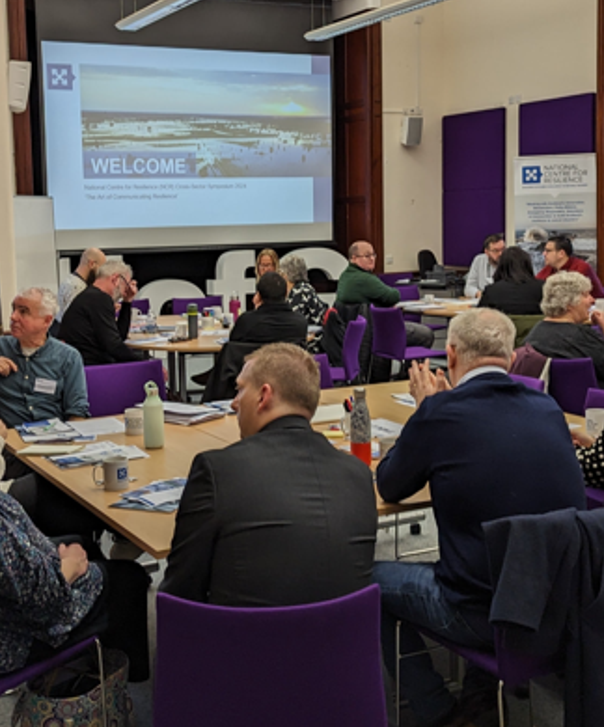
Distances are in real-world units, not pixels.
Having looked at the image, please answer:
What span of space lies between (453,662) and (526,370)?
5.43 ft

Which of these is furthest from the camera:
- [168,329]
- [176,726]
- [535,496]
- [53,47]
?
[53,47]

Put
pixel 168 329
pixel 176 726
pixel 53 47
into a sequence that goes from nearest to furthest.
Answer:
pixel 176 726 < pixel 168 329 < pixel 53 47

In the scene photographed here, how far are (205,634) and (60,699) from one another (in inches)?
39.8

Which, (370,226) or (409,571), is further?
(370,226)

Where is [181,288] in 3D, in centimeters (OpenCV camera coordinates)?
(-141, -89, 1181)

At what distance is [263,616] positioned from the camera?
192cm

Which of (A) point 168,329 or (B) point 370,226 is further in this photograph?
(B) point 370,226

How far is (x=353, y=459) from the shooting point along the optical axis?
240 centimetres

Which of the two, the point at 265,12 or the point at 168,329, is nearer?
the point at 168,329

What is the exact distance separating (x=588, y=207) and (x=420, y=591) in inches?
343

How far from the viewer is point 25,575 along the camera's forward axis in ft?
7.91

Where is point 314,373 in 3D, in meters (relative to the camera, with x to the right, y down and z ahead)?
(0.03, 0.03, 2.54)

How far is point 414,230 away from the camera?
12923 mm

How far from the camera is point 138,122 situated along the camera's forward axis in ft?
38.1

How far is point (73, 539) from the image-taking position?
3.21 meters

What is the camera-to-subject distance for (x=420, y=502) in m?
2.96

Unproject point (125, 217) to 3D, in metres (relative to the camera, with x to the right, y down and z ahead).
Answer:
(-2.04, -1.70, 11.68)

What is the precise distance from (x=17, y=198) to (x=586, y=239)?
232 inches

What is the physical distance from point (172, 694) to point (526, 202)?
10.2m

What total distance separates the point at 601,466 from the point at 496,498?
529mm

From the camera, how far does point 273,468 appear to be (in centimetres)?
228

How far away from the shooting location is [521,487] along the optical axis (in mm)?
2613
